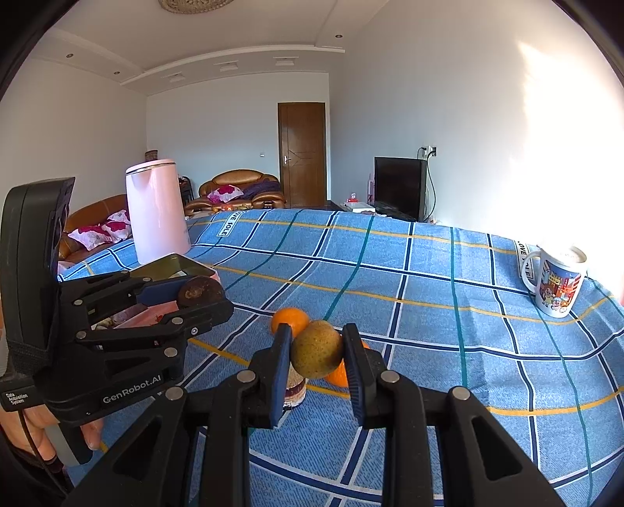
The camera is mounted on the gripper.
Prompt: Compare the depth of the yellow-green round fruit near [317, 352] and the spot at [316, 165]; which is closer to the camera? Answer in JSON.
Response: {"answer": "yellow-green round fruit near [317, 352]"}

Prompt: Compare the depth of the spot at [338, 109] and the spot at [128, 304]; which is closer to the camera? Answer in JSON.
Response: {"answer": "spot at [128, 304]"}

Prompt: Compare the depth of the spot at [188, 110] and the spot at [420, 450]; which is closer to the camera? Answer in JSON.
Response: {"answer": "spot at [420, 450]"}

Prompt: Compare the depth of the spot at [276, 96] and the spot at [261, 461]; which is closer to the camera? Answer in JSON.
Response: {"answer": "spot at [261, 461]"}

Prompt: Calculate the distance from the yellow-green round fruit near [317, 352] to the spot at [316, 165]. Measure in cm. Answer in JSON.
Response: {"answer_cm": 459}

